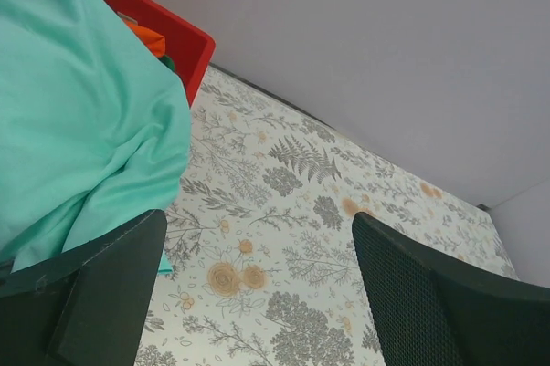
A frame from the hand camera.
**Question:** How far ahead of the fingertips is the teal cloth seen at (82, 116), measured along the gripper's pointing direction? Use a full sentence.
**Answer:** The axial distance from the jaws to the teal cloth seen at (82, 116) is 13.6 centimeters.

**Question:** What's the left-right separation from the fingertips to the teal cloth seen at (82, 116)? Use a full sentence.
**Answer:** The lateral move that lines the hand up with the teal cloth seen at (82, 116) is 14.2 centimeters left.

